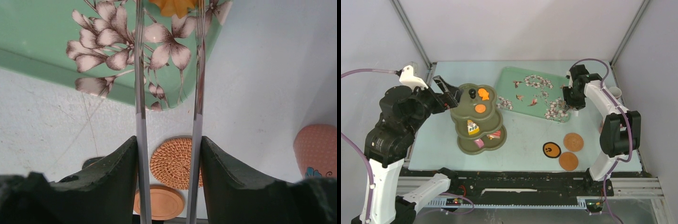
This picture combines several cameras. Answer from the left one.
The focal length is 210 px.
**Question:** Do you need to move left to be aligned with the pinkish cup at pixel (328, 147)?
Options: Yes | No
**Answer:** No

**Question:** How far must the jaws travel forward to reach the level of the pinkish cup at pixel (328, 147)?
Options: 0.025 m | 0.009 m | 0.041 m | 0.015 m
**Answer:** 0.025 m

